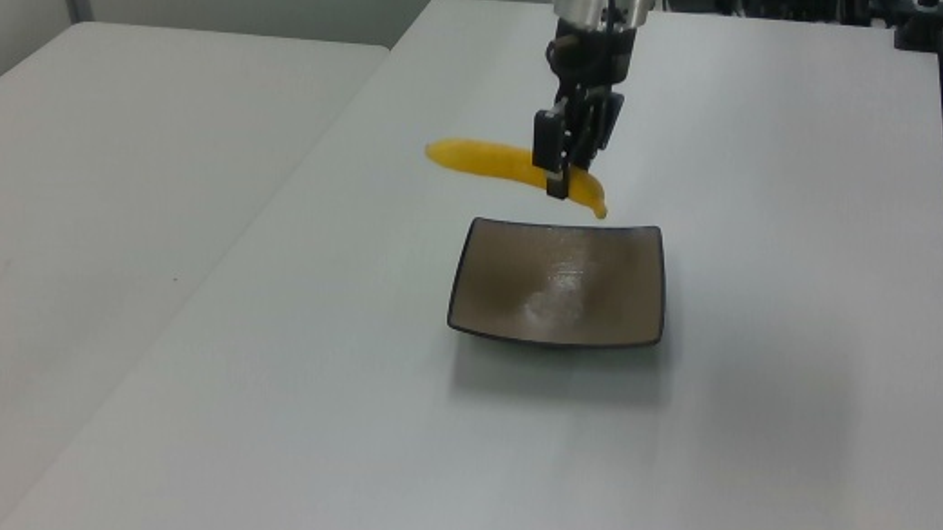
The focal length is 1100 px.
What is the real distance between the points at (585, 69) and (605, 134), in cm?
11.1
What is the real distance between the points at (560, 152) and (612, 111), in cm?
10.3
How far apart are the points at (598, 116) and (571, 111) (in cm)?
5.1
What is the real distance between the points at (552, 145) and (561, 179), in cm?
5.2
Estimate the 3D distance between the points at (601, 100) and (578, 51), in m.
0.071
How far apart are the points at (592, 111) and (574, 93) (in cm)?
3.2
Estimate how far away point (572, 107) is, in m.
1.055
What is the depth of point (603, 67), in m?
1.037
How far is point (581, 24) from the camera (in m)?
1.030
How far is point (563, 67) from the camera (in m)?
1.051
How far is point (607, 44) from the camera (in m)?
1.026
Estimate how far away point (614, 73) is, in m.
1.043
